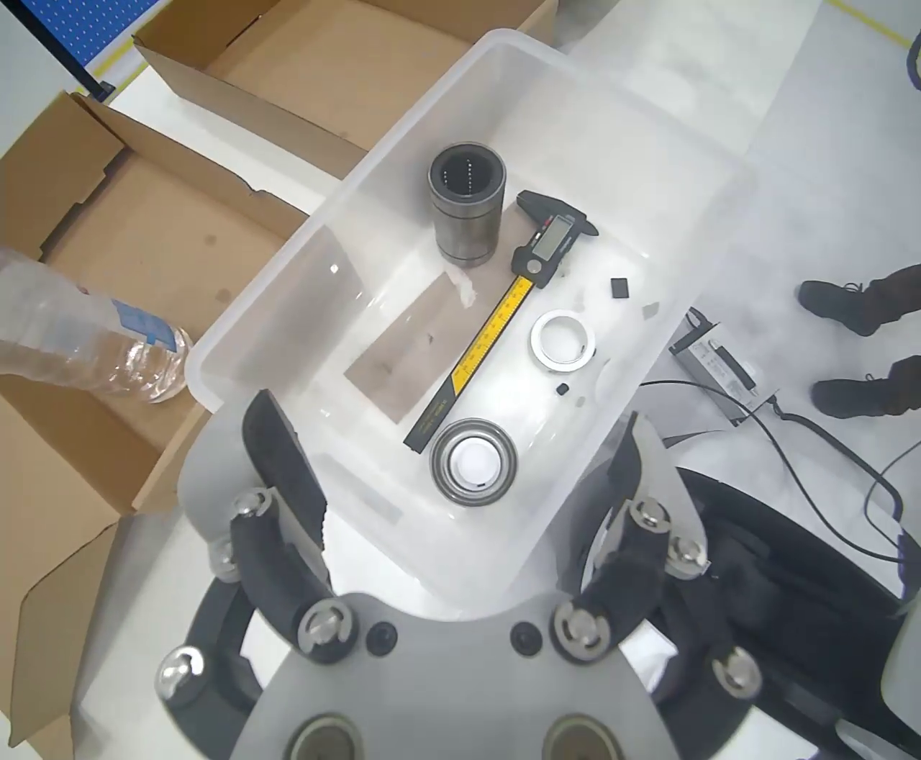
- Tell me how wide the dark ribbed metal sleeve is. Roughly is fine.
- approximately 46 millimeters
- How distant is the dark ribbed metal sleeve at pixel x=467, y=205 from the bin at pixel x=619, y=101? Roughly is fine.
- approximately 114 millimeters
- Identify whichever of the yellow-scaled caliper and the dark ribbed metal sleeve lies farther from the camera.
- the yellow-scaled caliper
